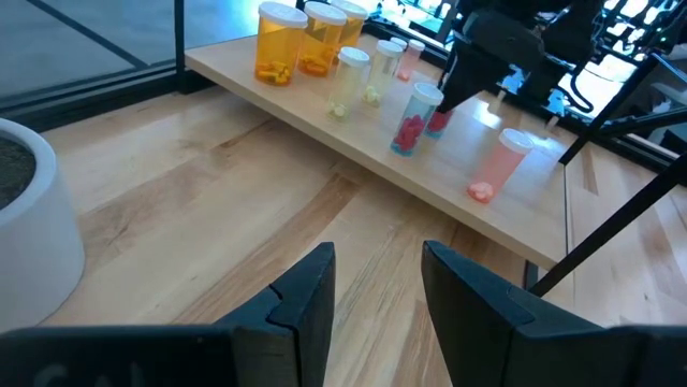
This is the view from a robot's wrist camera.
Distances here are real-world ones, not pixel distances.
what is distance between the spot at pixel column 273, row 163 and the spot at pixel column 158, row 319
6.4 inches.
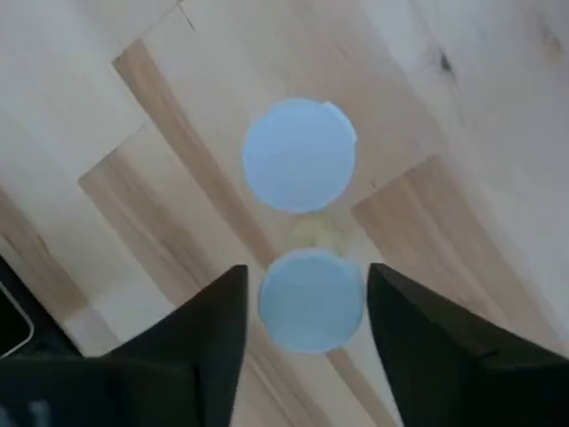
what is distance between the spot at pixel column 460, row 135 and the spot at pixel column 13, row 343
7.9 inches.
